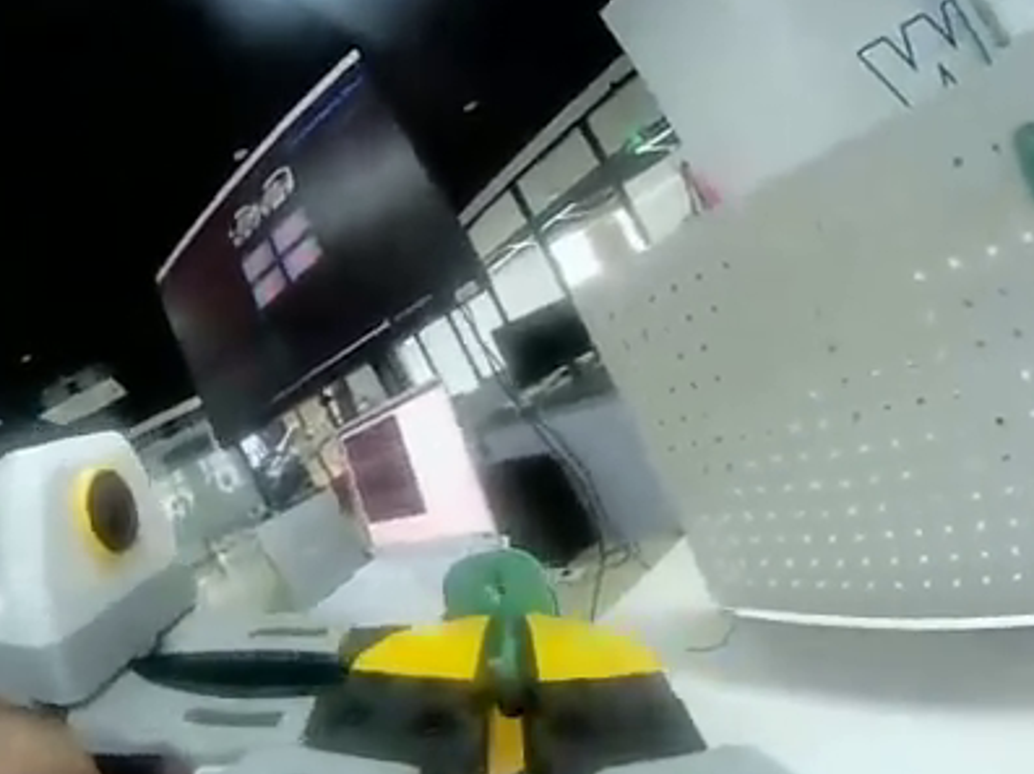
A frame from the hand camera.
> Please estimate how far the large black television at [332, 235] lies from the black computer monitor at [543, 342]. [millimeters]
2533mm.
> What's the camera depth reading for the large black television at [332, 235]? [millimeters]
668mm.
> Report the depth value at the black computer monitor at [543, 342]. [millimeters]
3158mm.
